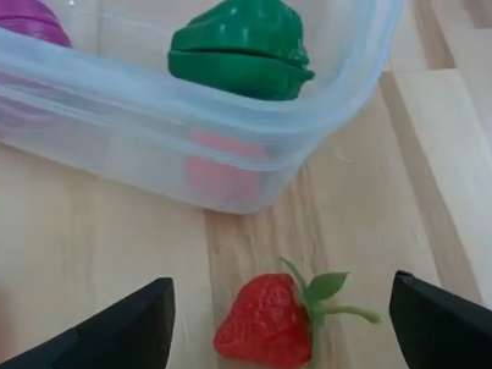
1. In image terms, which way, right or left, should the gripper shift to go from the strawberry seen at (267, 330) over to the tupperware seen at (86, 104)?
left
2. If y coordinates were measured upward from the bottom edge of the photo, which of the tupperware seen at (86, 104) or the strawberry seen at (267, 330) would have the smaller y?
the strawberry
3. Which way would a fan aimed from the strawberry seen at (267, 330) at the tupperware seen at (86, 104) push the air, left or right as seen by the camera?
left
